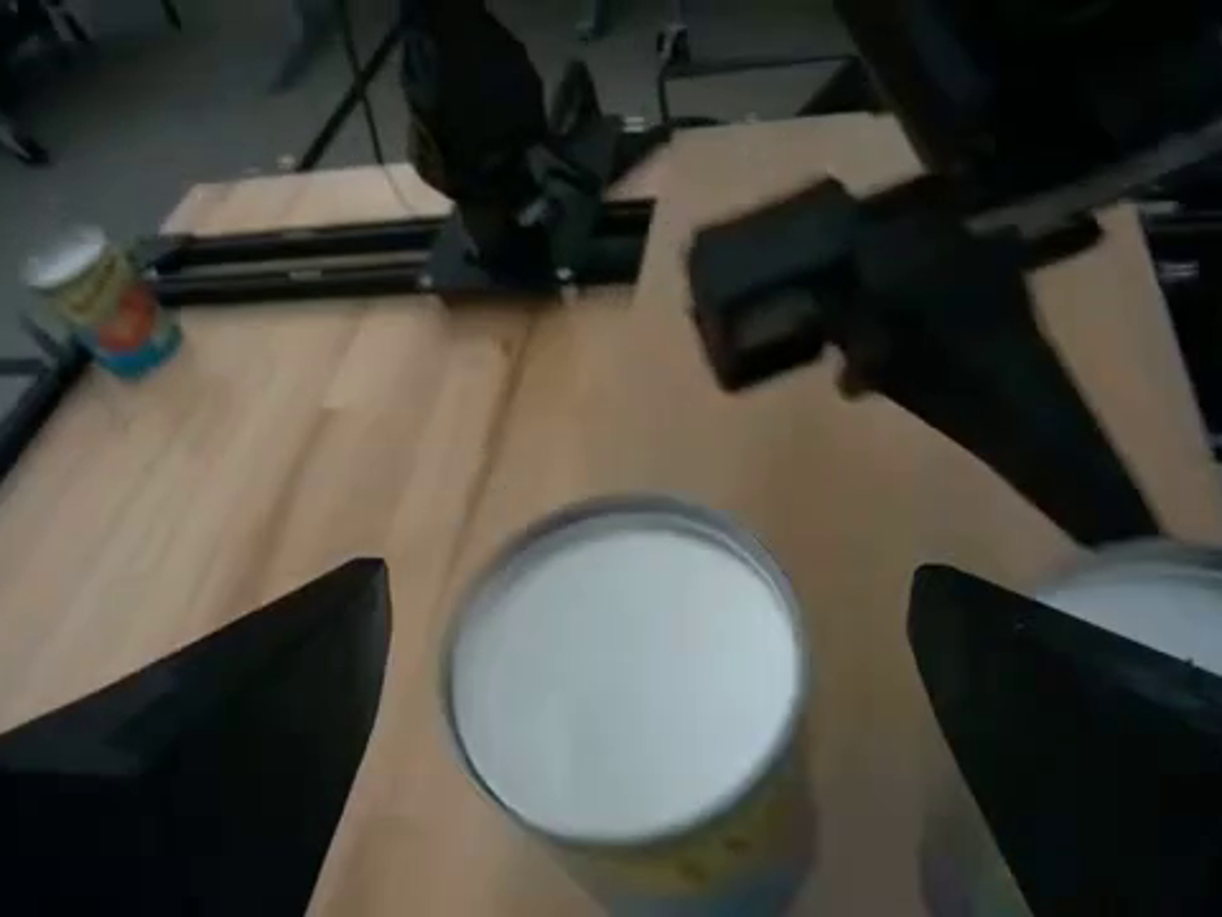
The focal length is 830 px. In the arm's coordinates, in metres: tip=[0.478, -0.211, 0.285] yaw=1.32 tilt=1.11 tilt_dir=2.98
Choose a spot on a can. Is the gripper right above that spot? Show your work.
Can: at (625, 653)
Where the gripper would land: (697, 740)
Gap right in the picture ≈ -0.012 m
Gap up in the picture ≈ 0.018 m
Picture right, in the arm's axes = (cos(yaw), sin(yaw)) = (cos(1.32), sin(1.32)) = (0.248, 0.969)
Picture up, in the arm's axes = (-sin(yaw), cos(yaw)) = (-0.969, 0.248)
Move = gap right × picture right + gap up × picture up = -0.012 × (0.248, 0.969) + 0.018 × (-0.969, 0.248) = (-0.020, -0.007) m
Target = tip + move = (0.478, -0.211) + (-0.020, -0.007) = (0.458, -0.218) m
Length of the move = √((-0.020)² + (-0.007)²) = 0.021 m
Lined up (within 0.02 m)? 0.021 ≥ 0.02, so no
